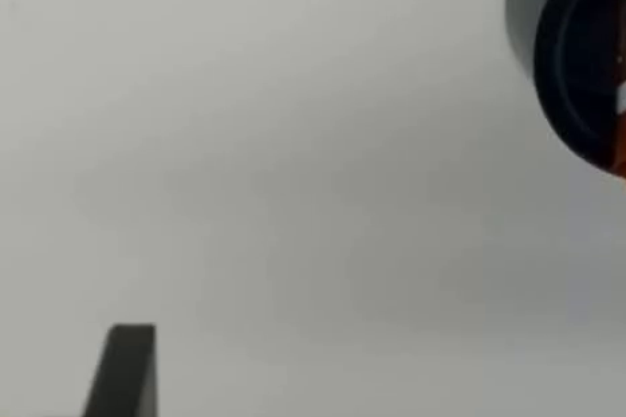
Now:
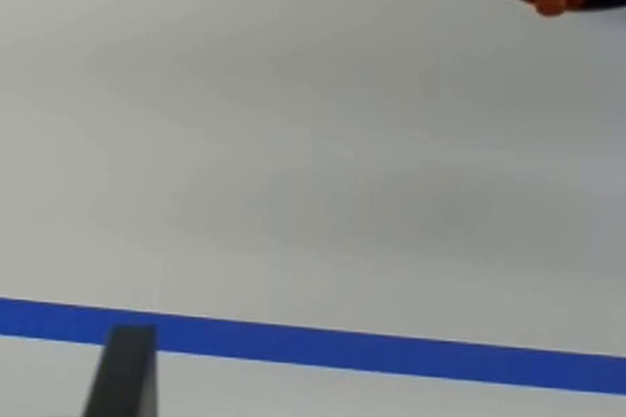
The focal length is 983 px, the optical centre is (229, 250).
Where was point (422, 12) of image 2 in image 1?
[510, 176]
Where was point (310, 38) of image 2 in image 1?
[412, 200]
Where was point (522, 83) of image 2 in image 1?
[599, 234]
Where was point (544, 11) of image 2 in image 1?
out of view
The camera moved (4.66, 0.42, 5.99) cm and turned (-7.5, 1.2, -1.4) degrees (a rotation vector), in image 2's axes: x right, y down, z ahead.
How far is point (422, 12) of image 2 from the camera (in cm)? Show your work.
Same point in image 1: (510, 176)
Lens distortion: small
With the camera's turn undone = (510, 176) rotated by (7.5, -1.2, 1.4) degrees = (496, 52)
Parallax in x = 496 - 422 = 74 px
Pixels from centre = 496 - 229 = 267 px
Depth = (focal length × move right - pixels from centre × move ahead) / parallax = (983 × 4.66 - 267 × 5.99) / 74 = (4580.78 - 1599.33) / 74 = 2981.45 / 74 = 40.3 cm
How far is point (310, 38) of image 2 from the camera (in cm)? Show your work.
Same point in image 1: (412, 200)
Lens distortion: small
With the camera's turn undone = (412, 200) rotated by (7.5, -1.2, 1.4) degrees = (396, 74)
Parallax in x = 396 - 310 = 86 px
Pixels from centre = 396 - 229 = 167 px
Depth = (focal length × move right - pixels from centre × move ahead) / parallax = (983 × 4.66 - 167 × 5.99) / 86 = (4580.78 - 1000.33) / 86 = 3580.45 / 86 = 41.6 cm
